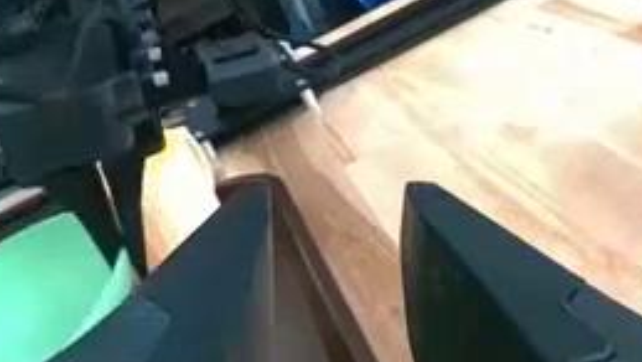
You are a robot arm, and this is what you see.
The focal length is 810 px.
Question: So how far away from us is pixel (167, 11) in this picture? Answer in a sentence.
Answer: The depth is 68.8 centimeters.

Question: I'd like the distance from the camera to pixel (149, 338). Answer in a sentence.
Answer: It's about 6.6 centimeters away.

Question: how far is it pixel (355, 256) to pixel (586, 226)
Tell me briefly.
Answer: Around 13.8 centimeters.

Question: i need the depth for pixel (229, 122)
Tell me briefly.
Answer: Somewhere near 79.4 centimeters.

